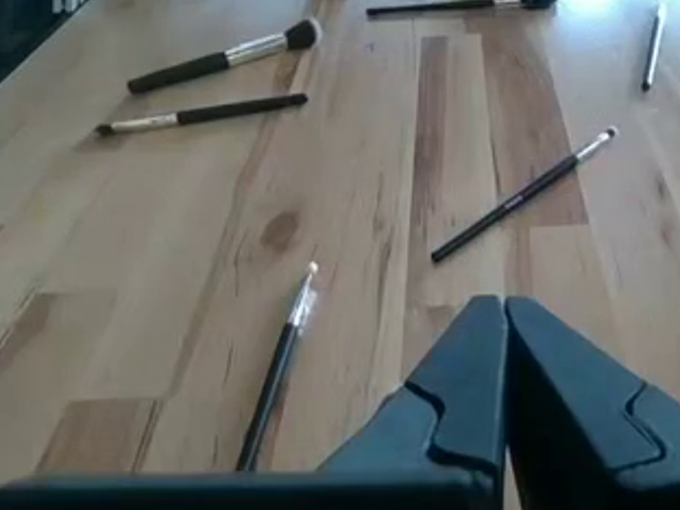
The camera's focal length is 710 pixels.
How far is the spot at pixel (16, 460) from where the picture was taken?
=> 11.4 inches.
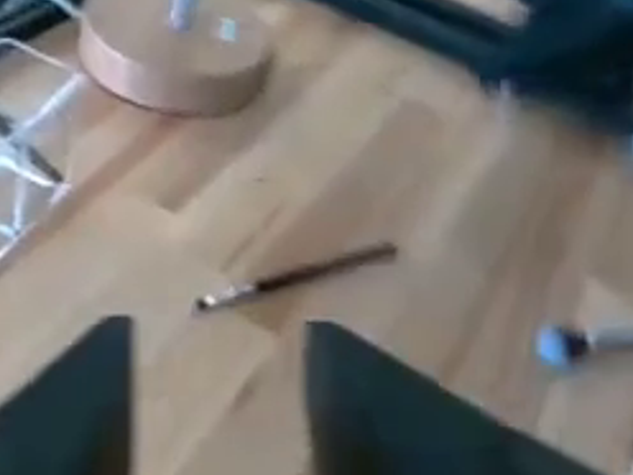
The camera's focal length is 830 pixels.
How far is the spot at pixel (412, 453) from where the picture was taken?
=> 3.0 inches.
